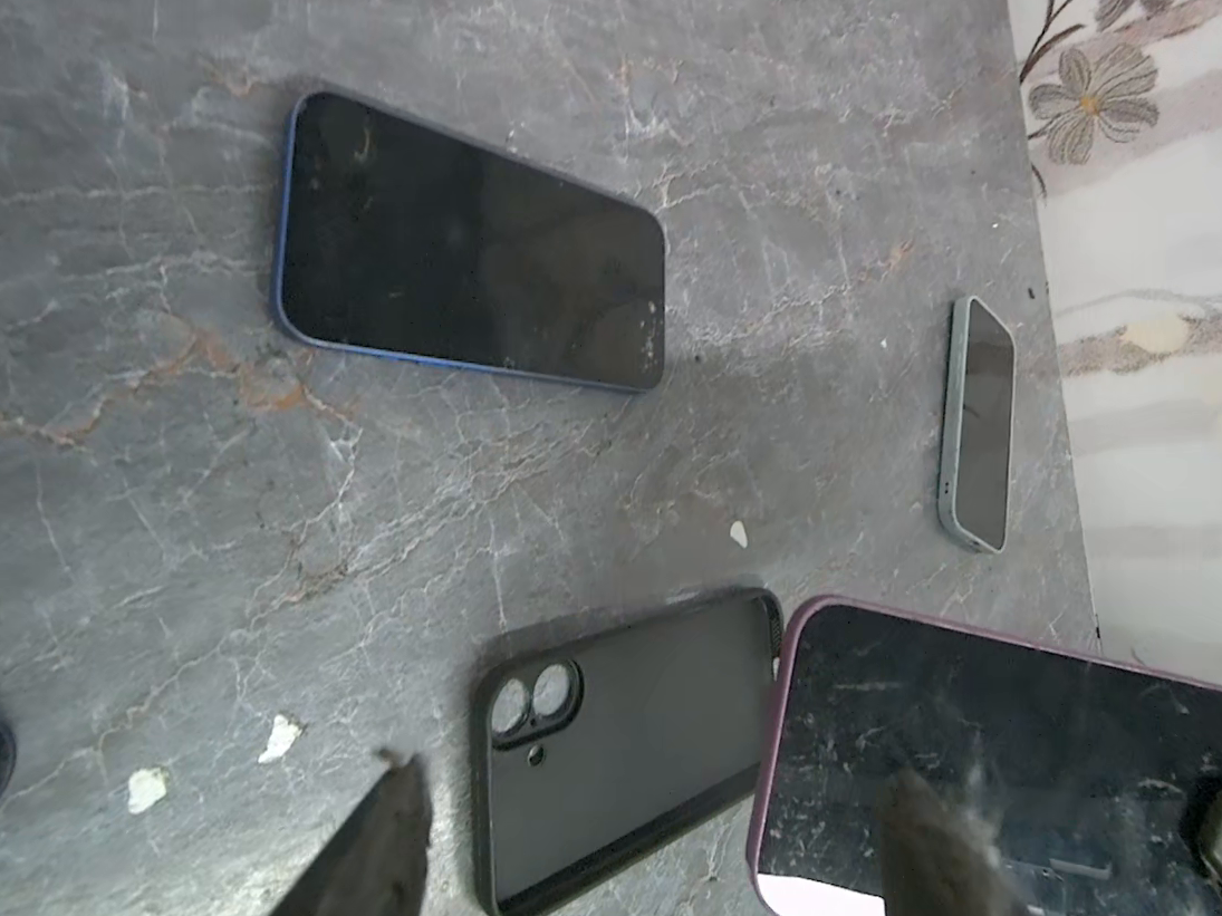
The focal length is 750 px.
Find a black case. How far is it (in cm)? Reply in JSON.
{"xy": [627, 748], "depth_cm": 27.1}
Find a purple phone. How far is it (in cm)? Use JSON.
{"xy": [1018, 731], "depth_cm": 19.0}
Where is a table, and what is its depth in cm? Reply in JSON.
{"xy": [25, 179], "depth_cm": 17.6}
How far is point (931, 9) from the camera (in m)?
0.539
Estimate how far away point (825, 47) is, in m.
0.430
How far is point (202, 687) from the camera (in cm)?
18.7
